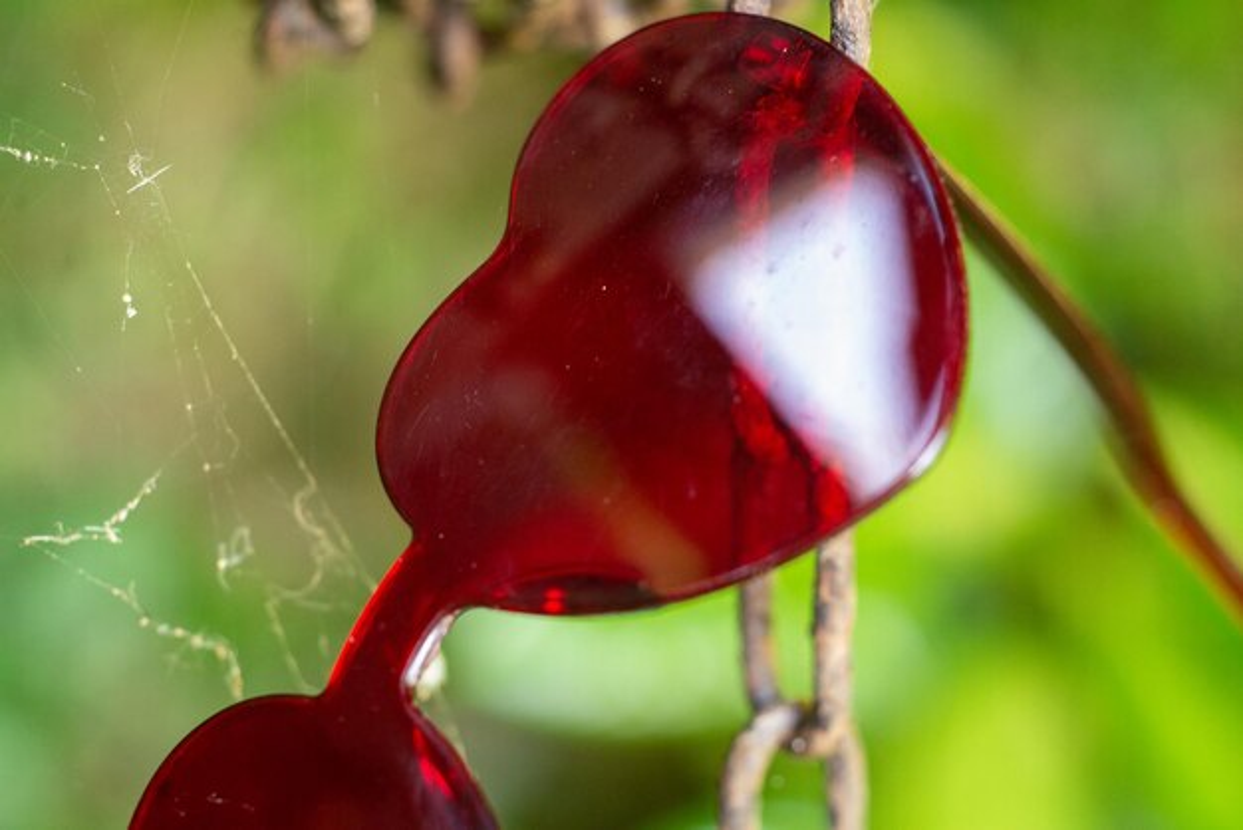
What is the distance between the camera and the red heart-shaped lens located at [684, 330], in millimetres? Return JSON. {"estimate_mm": 183}
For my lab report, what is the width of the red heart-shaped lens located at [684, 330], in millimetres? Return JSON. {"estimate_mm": 58}
